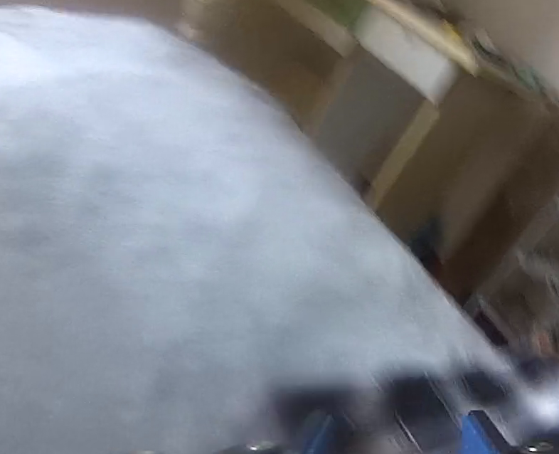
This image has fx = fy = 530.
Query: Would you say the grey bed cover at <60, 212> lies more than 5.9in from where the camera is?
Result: Yep
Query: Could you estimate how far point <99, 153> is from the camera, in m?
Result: 0.393m
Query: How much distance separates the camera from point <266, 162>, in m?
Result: 0.493m
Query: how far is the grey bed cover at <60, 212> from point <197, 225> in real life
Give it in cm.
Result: 9.8cm
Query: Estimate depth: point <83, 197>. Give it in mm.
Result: 345mm
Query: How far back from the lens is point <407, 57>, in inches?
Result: 39.2in
